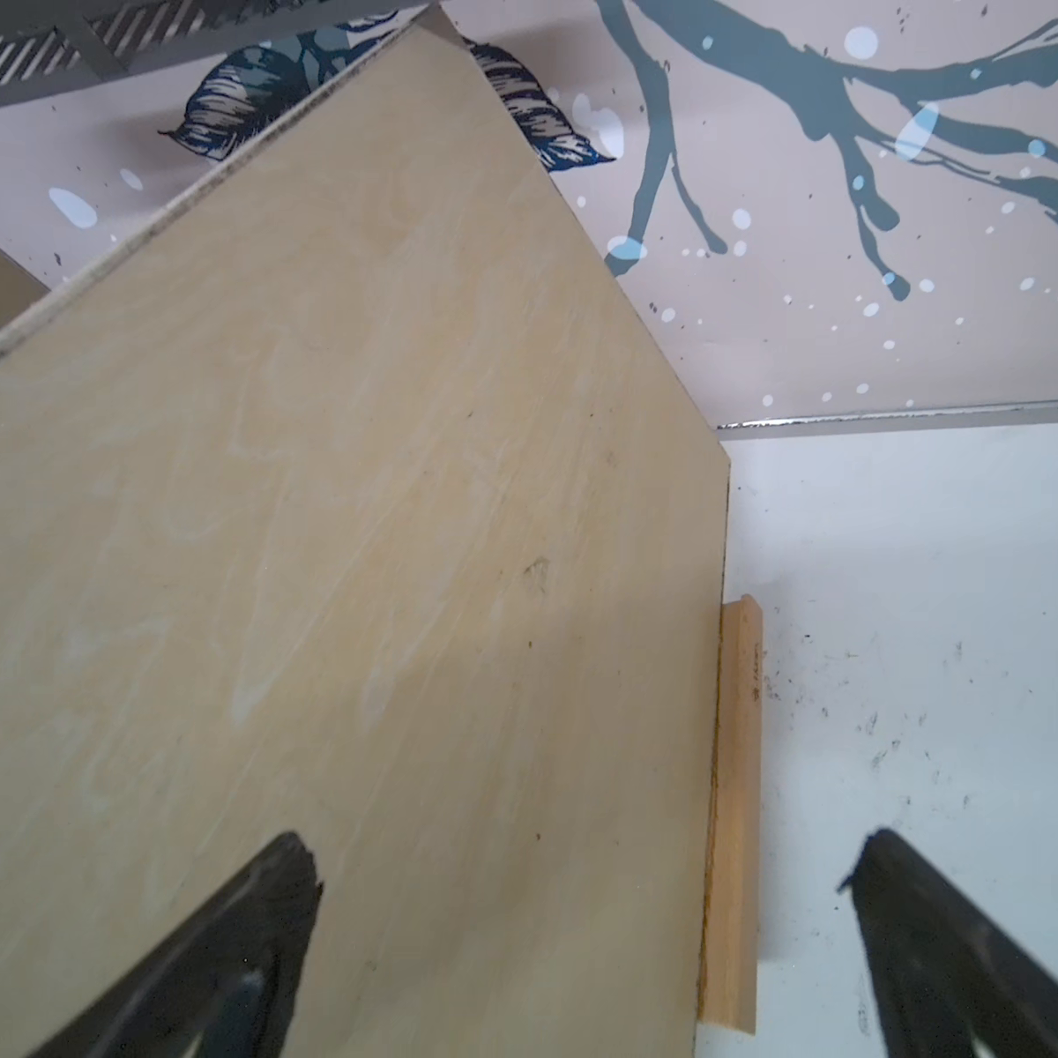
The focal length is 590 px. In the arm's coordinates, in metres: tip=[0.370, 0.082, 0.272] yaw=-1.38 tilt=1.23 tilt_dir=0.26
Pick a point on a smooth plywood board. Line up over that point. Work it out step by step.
Smooth plywood board: pixel (293, 556)
Spot straight below the gripper: (678, 1020)
Error right in the image ≈ -0.076 m
Error up in the image ≈ 0.069 m
Image right, in the arm's axes = (cos(yaw), sin(yaw)) = (cos(-1.38), sin(-1.38)) = (0.190, -0.982)
Image up, in the arm's axes = (-sin(yaw), cos(yaw)) = (0.982, 0.190)
Move = error right × image right + error up × image up = -0.076 × (0.190, -0.982) + 0.069 × (0.982, 0.190) = (0.053, 0.088) m
Goal = tip + move = (0.370, 0.082) + (0.053, 0.088) = (0.423, 0.170) m
Distance to move = √(0.053² + 0.088²) = 0.103 m
Lined up already (within 0.02 m)? 0.103 ≥ 0.02, so no
